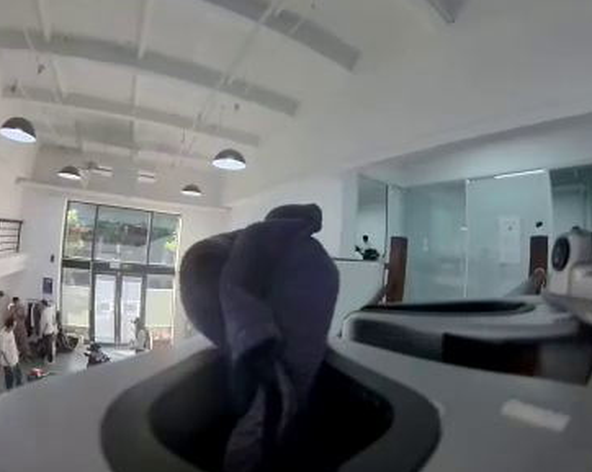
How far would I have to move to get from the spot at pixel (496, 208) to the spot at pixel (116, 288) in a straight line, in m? 7.09 meters
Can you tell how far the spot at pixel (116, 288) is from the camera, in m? 4.81 meters
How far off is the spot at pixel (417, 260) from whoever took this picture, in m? 3.66 meters
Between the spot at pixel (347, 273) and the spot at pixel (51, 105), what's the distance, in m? 4.49 meters
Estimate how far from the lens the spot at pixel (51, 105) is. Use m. 2.29 meters
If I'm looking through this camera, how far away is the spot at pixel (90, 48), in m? 1.72 meters
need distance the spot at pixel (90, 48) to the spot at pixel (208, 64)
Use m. 1.39 meters
